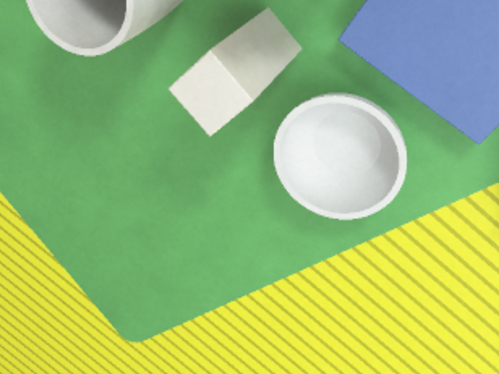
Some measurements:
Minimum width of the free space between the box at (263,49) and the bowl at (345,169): 1.0 inches
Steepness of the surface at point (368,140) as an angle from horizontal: 0 deg
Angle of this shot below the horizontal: 57 deg
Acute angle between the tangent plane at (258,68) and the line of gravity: 0 deg
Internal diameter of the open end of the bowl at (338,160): 3.2 inches
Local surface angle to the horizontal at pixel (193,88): 0 deg
